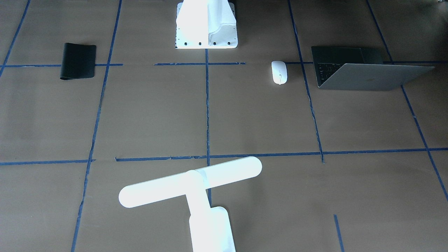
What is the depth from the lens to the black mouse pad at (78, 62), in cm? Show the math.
Physical size ≈ 13.1 cm
Opposite edges: (61, 61), (95, 63)
Apparent size = √((95 − 61)² + (63 − 61)²) = 34 px
Focal length ≈ 240 px
Distance = focal length × physical size / apparent size = 240 × 13.1 / 34 = 92.5 cm
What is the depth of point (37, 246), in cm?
70.2
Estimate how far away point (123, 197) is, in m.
0.443
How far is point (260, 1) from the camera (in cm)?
116.3
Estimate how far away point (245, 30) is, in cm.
107.9
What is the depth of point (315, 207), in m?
0.780
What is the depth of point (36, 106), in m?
0.884
